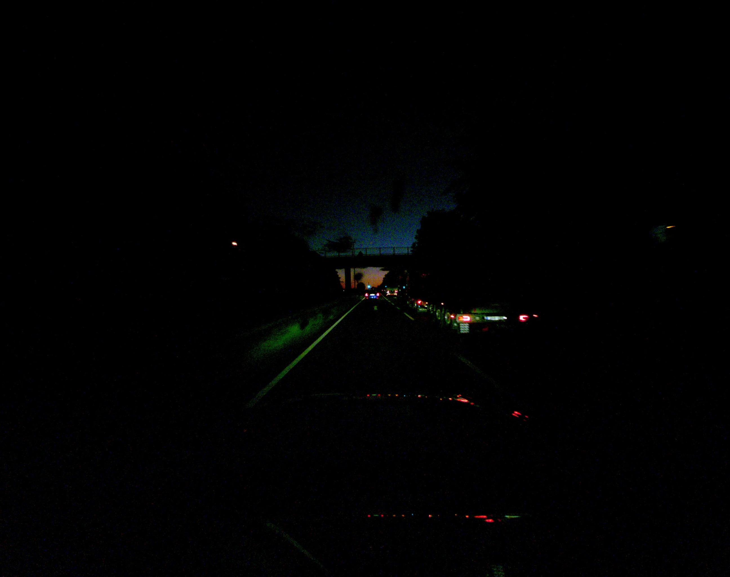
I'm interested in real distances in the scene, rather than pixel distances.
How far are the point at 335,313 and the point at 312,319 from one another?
623cm

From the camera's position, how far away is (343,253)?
35.8 m

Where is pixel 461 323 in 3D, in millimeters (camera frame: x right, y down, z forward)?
(2623, 1036, 7838)

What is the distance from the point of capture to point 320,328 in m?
10.1

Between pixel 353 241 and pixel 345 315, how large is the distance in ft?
136

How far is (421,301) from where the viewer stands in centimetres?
1454

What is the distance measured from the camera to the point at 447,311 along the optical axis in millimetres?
9050

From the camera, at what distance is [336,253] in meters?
35.9

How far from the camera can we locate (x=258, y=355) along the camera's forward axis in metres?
5.04

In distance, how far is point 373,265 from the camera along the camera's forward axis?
1562 inches

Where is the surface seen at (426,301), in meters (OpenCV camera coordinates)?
(2.61, 0.64, 12.61)

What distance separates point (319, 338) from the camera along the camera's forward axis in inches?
322

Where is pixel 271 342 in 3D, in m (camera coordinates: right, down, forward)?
(-2.10, 1.16, 5.83)

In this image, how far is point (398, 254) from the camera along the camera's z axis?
35.3 m
